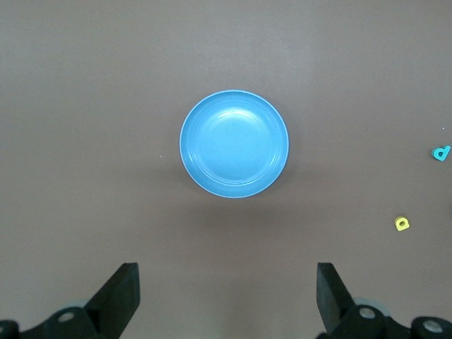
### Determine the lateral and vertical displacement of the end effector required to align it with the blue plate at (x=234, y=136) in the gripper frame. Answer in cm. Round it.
2 cm to the left and 6 cm up

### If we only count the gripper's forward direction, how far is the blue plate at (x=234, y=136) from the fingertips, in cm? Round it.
about 40 cm

